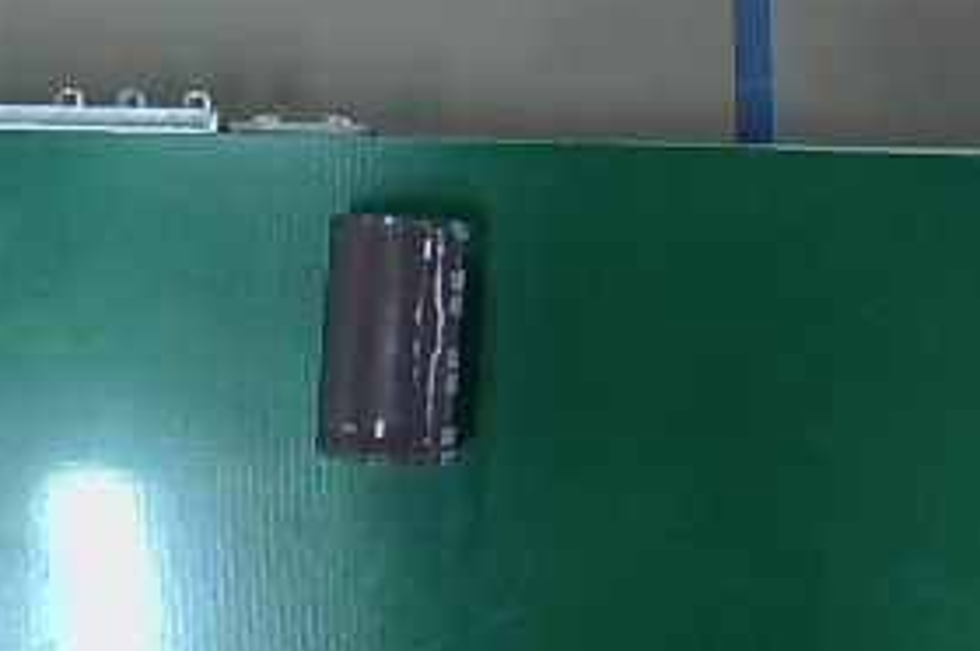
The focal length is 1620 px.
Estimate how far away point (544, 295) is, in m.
0.368
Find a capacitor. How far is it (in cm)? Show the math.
Location: (397, 264)
Endpoints: (385, 463), (398, 215)
Apparent size = sqrt((398 - 385)^2 + (463 - 215)^2) = 248 px
Actual size: about 5.4 cm
Distance from the camera = focal length * actual size / apparent size = 1620 * 5.4 / 248 = 35.3 cm
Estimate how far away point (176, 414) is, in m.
0.367
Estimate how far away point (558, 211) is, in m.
0.367
